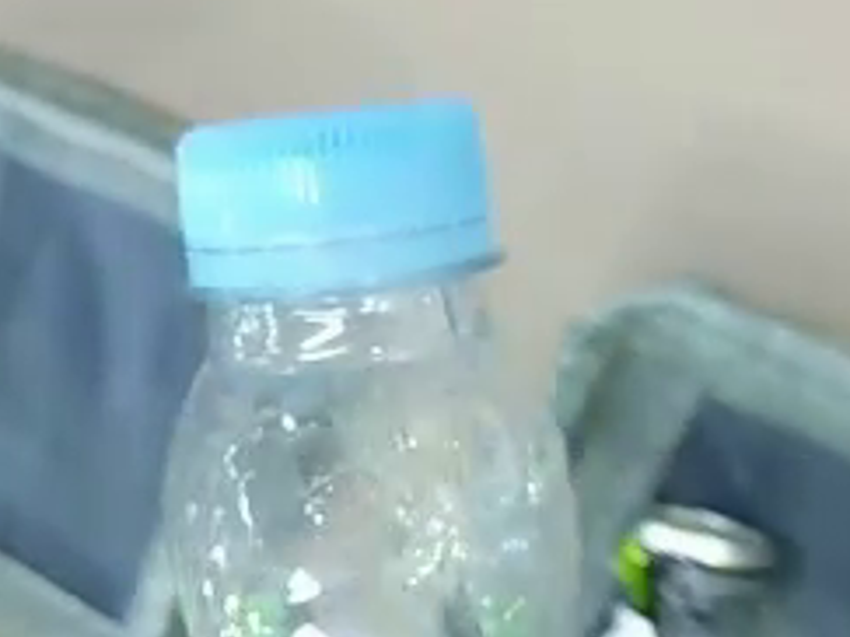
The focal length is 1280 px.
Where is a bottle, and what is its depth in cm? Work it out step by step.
Pixel: (365, 540)
Edges: (183, 610), (575, 610)
Apparent size = 575 - 183 = 392 px
Real size ~ 3.5 cm
Depth = focal length * real size / apparent size = 1280 * 3.5 / 392 = 11.4 cm
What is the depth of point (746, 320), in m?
0.34
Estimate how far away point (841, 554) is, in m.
0.39
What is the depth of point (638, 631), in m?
0.39
